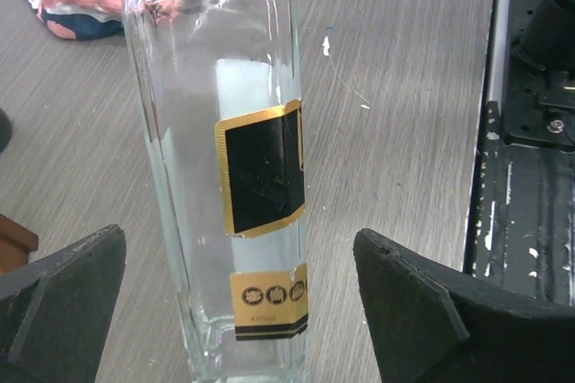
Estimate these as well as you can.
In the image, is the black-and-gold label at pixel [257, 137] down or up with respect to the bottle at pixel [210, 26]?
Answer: down
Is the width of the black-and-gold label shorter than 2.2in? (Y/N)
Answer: Y
